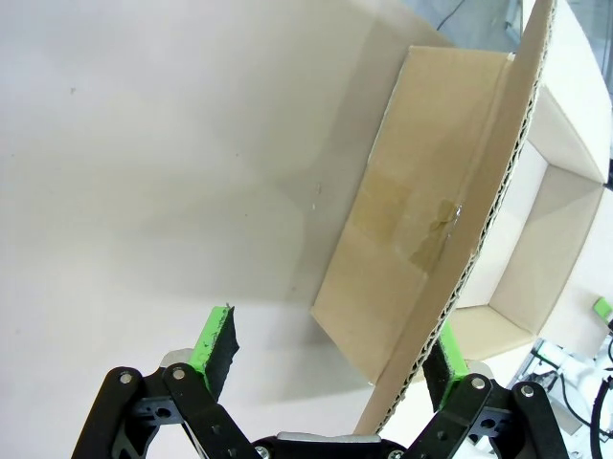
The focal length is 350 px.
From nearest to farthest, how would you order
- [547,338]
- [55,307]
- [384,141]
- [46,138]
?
[46,138], [55,307], [384,141], [547,338]

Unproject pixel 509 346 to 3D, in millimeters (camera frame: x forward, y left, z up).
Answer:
(377, -258, -143)

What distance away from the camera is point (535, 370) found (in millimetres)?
1446

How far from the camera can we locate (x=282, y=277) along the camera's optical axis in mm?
293

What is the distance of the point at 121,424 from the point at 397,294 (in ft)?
0.646

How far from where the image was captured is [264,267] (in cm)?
28.1

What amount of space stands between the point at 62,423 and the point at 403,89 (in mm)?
432

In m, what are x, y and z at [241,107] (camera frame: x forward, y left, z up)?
(0.220, 0.044, 0.085)

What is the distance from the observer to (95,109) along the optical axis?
0.175 meters

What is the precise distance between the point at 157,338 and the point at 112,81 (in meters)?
0.196

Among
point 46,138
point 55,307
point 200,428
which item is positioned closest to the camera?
point 200,428

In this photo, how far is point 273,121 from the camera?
0.771 feet

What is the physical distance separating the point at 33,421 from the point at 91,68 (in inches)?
12.36

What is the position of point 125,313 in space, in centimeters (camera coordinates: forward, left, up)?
(23.6, 13.8, -6.0)

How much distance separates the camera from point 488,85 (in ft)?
0.613

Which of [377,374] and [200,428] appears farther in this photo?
[377,374]

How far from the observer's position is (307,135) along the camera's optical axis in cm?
25.1

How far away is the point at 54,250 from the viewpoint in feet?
0.632

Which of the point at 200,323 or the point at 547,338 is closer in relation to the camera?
the point at 200,323

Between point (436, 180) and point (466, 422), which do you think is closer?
point (466, 422)

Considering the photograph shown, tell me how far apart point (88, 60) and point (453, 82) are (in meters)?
0.238

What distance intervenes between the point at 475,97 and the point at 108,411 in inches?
9.61

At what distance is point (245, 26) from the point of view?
7.77 inches
